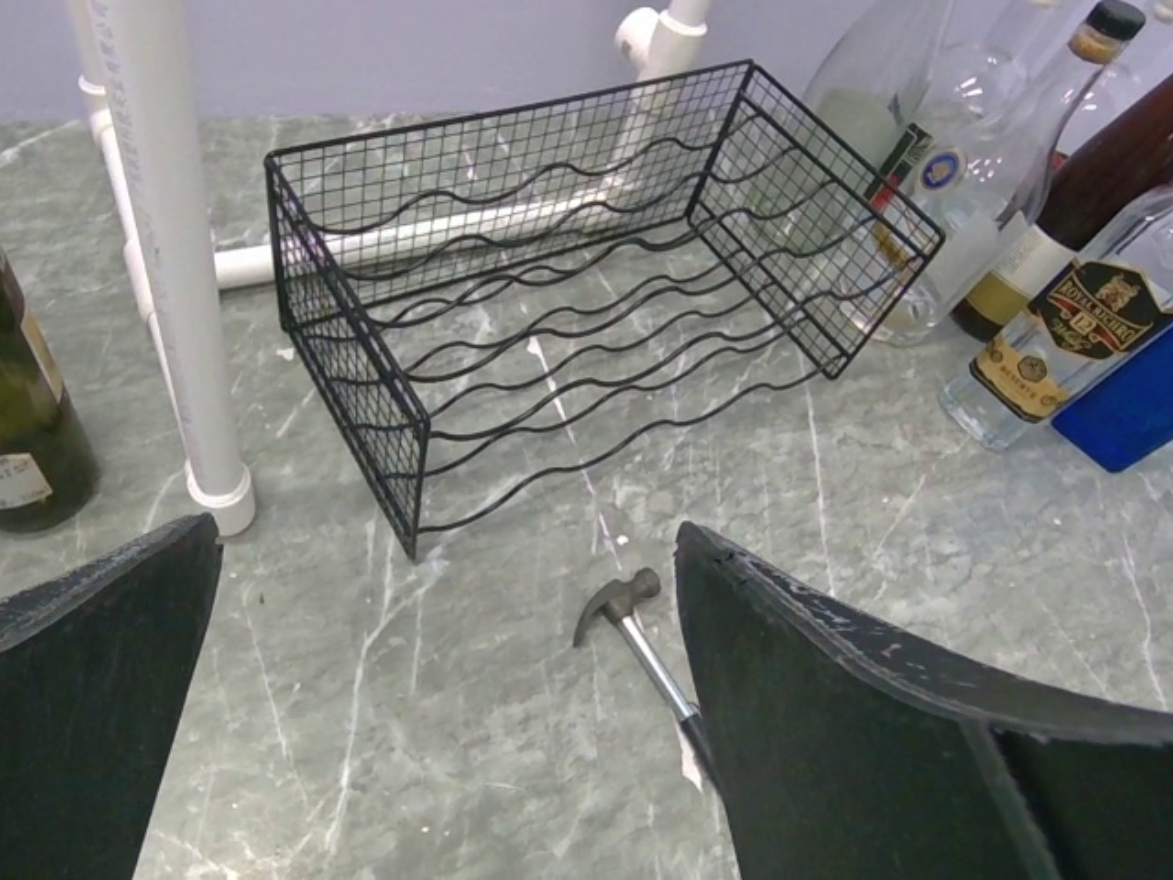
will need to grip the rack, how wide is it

roughly 429 millimeters

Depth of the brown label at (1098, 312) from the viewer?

Roughly 495 millimeters.

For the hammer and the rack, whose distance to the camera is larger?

The rack, I'd say.

